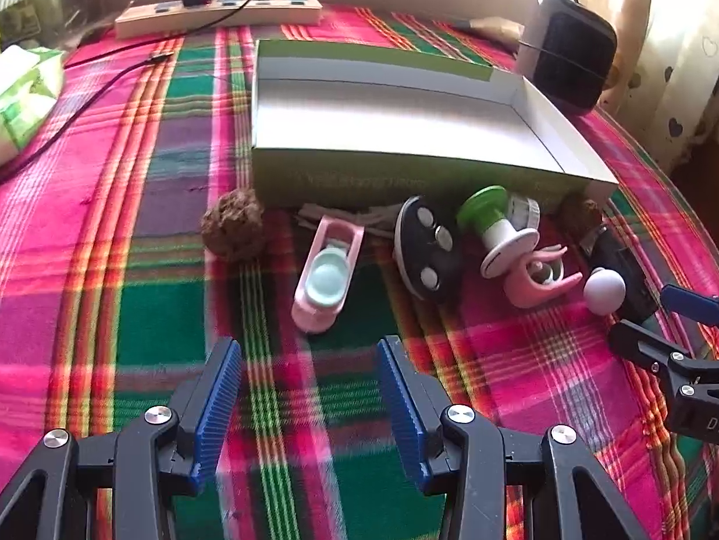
The open box or the white knob: which one is nearer the camera?
A. the white knob B. the open box
=> A.
Which is farther from the spot the photo was taken from, the pink clip or the green-and-white spool?
A. the green-and-white spool B. the pink clip
=> A.
What's the z-distance of the brown ball from the camera?
A. 52cm B. 26cm C. 103cm D. 13cm
=> D.
How long is the black disc in reality?
A. 3cm B. 4cm
=> B.
